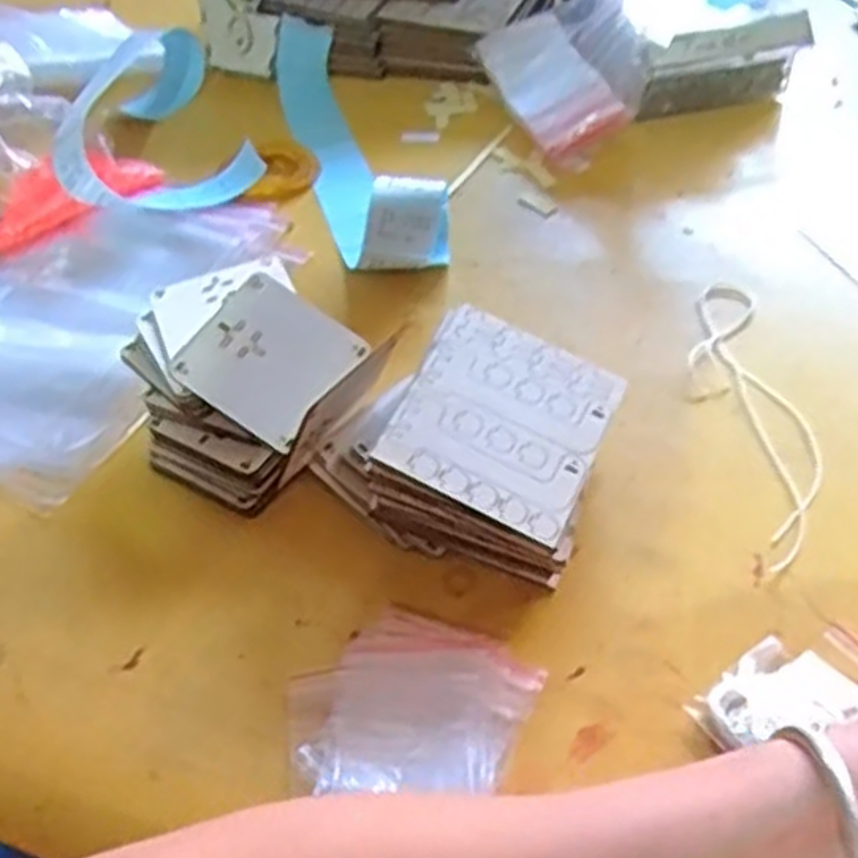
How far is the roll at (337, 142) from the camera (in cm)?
69.0
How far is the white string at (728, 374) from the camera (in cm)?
53.8
